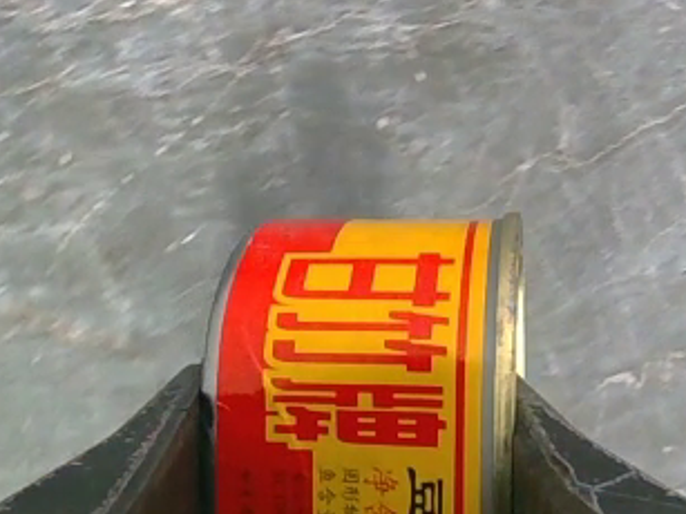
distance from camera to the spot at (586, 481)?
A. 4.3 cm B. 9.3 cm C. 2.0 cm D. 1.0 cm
B
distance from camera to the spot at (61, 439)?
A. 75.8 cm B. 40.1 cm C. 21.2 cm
C
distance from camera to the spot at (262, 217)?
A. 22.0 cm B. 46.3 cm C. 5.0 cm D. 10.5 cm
A
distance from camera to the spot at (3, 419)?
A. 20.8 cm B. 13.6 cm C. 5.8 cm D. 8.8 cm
A
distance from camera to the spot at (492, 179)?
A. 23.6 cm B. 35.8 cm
A
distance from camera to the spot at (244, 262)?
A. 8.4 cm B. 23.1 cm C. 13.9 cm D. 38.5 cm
C
